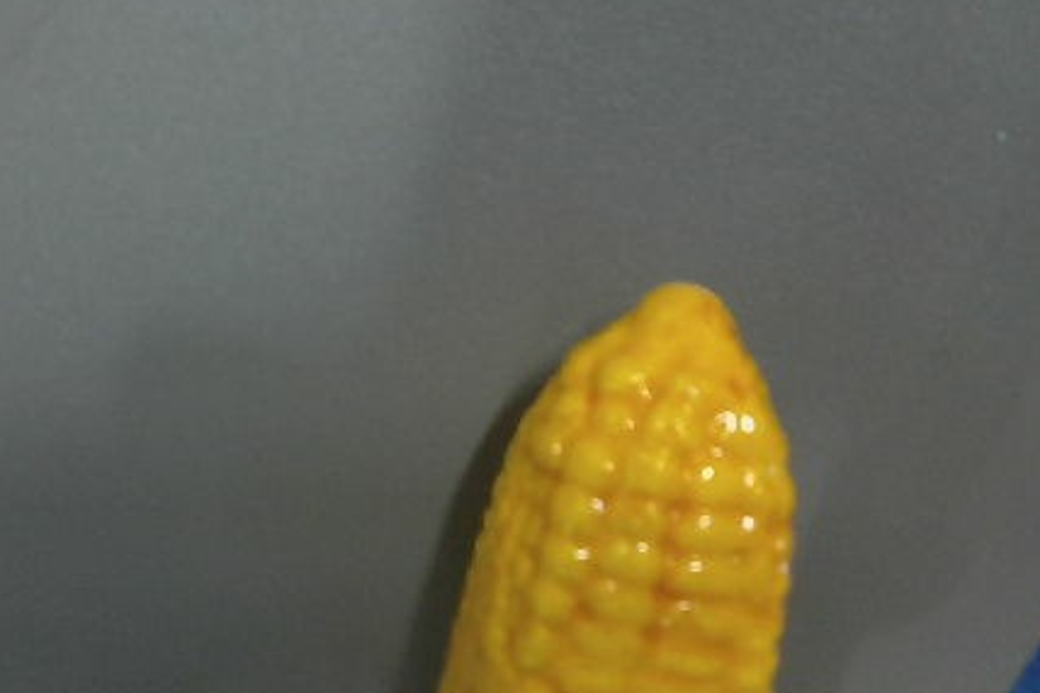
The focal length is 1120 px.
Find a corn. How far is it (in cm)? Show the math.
Location: (640, 565)
Endpoints: (479, 532), (790, 586)
Size in pixels = sqrt((790 - 479)^2 + (586 - 532)^2) = 316 px
Actual size: about 3.7 cm
Depth = focal length * actual size / size in pixels = 1120 * 3.7 / 316 = 13.1 cm
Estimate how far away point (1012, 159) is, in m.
0.154
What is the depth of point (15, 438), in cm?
15.6
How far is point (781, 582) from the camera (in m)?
0.129
